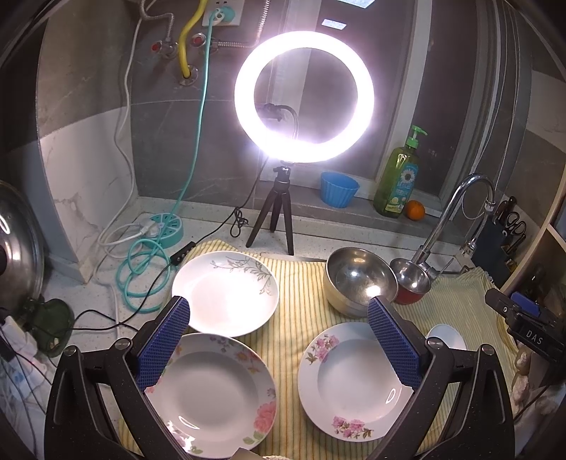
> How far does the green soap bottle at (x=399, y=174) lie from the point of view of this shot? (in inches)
The depth of the green soap bottle at (x=399, y=174) is 20.3 in.
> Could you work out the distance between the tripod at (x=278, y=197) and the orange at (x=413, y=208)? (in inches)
A string stretched from the tripod at (x=278, y=197) to the orange at (x=413, y=208) would measure 17.9 in.
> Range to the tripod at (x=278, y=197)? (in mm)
From the viewpoint of this photo, the tripod at (x=278, y=197) is 464 mm away.
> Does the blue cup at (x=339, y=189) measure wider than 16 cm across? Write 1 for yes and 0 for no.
0
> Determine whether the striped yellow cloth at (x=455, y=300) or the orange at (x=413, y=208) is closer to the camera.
Between the orange at (x=413, y=208) and the striped yellow cloth at (x=455, y=300), the nearer to the camera turns out to be the striped yellow cloth.
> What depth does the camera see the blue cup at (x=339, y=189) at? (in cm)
Along the camera's viewing axis, the blue cup at (x=339, y=189) is 54.1 cm out.
